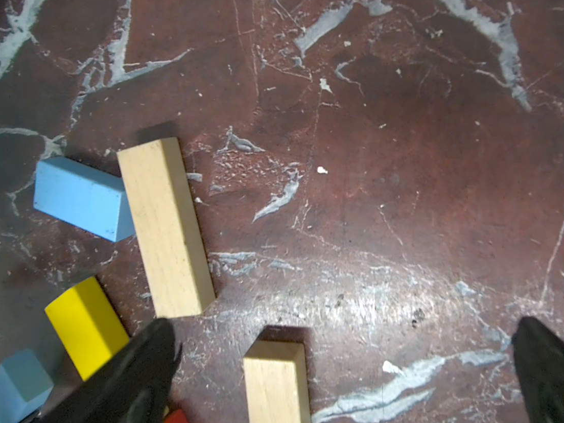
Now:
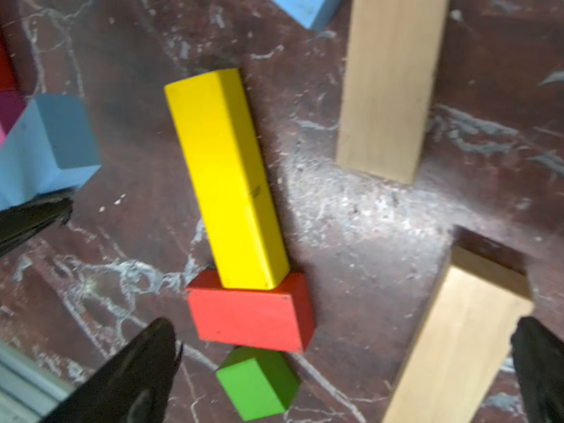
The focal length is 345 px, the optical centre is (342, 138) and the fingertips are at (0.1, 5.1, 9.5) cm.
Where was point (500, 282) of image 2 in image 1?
[273, 356]
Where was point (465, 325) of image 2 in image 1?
[267, 399]
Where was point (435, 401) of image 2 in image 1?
out of view
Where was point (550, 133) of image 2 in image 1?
[270, 246]
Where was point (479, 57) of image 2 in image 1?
[219, 218]
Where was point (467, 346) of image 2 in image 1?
[276, 415]
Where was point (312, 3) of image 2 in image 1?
[112, 227]
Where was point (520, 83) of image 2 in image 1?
[243, 224]
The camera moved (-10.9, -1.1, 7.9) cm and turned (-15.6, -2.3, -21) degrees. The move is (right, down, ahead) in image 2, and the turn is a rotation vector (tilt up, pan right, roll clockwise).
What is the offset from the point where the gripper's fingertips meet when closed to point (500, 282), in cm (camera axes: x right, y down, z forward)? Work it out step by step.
Match in image 1: (273, 356)
Lens distortion: small
Corrected for the turn = (273, 356) rotated by (15.6, 2.3, 21) degrees = (245, 211)
Parallax in x = 245 - 500 = -255 px
Pixels from centre = 245 - 342 = -97 px
Depth = (focal length · move right - pixels from centre · move ahead) / parallax = (345 · (-10.9) - (-97) · 7.9) / (-255) = (-3760.5 - (-766.3)) / (-255) = -2994.2 / (-255) = 11.7 cm
Right of the camera ≈ 5.4 cm
Down from the camera ≈ 4.6 cm
Offset = (right, down, depth) - fingertips = (5.4, 4.6, 11.7) - (0.1, 5.1, 9.5) = (5.3, -0.5, 2.2) cm
Between the fingers? no
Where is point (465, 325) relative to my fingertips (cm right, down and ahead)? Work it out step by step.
Match in image 1: (267, 399)
Lens distortion: small
Corrected for the turn = (267, 399) rotated by (15.6, 2.3, 21) degrees = (230, 240)
Parallax in x = 230 - 465 = -235 px
Pixels from centre = 230 - 342 = -112 px
Depth = (focal length · move right - pixels from centre · move ahead) / parallax = (345 · (-10.9) - (-112) · 7.9) / (-235) = (-3760.5 - (-884.8)) / (-235) = -2875.7 / (-235) = 12.2 cm
Right of the camera ≈ 4.4 cm
Down from the camera ≈ 6.1 cm
Offset = (right, down, depth) - fingertips = (4.4, 6.1, 12.2) - (0.1, 5.1, 9.5) = (4.3, 1.0, 2.7) cm
Between the fingers? no
